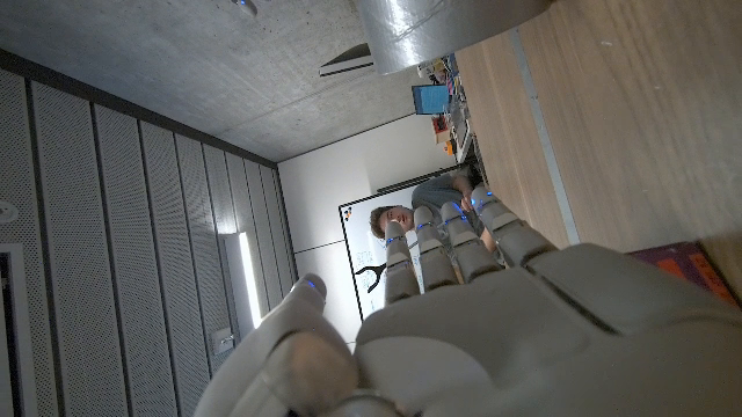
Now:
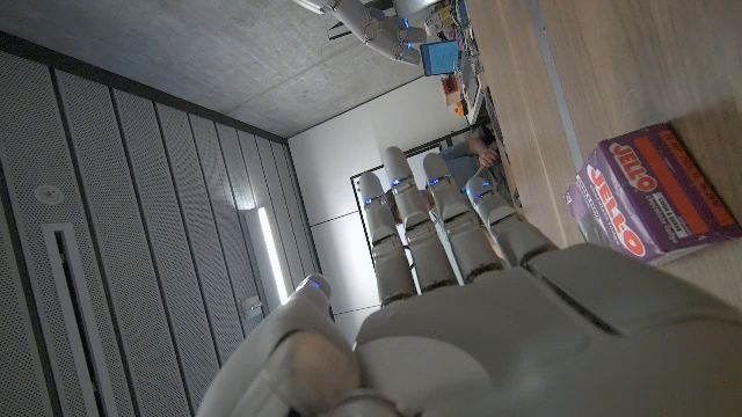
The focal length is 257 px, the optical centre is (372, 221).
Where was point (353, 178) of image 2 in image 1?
[341, 207]
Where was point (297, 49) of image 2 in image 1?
[291, 79]
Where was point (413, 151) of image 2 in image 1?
[402, 184]
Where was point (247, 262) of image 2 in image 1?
[222, 290]
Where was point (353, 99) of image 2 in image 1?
[345, 129]
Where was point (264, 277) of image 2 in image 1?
[240, 307]
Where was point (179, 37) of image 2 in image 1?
[170, 59]
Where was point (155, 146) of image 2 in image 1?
[134, 164]
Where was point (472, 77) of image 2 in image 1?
[461, 121]
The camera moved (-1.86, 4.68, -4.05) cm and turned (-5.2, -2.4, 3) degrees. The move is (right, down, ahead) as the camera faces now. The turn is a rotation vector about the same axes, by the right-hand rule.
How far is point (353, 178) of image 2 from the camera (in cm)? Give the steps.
Same point in image 1: (341, 207)
Lens distortion: small
With the camera's turn undone = (341, 207) rotated by (5.2, 2.4, -3) degrees = (350, 185)
Shift in y = 185 - 178 = 7 px, too small to triangulate
Depth by eye: about 222.2 cm
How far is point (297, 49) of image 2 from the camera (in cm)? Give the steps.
Same point in image 1: (291, 79)
Lens distortion: small, but non-square pixels can throw off triangulation
Depth by eye: about 156.0 cm
